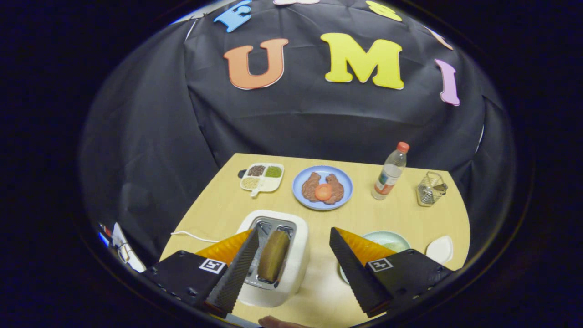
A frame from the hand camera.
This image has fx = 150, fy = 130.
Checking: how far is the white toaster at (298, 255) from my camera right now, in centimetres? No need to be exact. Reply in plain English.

The z-distance from the camera to the white toaster at (298, 255) is 18 centimeters.

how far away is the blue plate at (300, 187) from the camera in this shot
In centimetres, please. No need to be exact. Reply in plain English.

From the viewpoint of this photo, the blue plate at (300, 187) is 50 centimeters away.

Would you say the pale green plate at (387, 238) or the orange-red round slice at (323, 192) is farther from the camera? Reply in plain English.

Comparing the pale green plate at (387, 238) with the orange-red round slice at (323, 192), the object at greater depth is the orange-red round slice.

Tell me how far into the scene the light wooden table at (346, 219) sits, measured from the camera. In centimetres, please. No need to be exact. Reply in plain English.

Along the camera's viewing axis, the light wooden table at (346, 219) is 39 centimeters out.

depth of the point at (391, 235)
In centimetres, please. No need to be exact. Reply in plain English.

Relative to the camera, the point at (391, 235) sits at a depth of 29 centimeters.

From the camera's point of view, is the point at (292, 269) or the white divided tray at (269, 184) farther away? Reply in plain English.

Measured from the camera, the farther of the white divided tray at (269, 184) and the point at (292, 269) is the white divided tray at (269, 184).

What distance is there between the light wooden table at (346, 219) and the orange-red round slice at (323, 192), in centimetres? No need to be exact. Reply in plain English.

The Euclidean distance from the light wooden table at (346, 219) to the orange-red round slice at (323, 192) measures 12 centimeters.

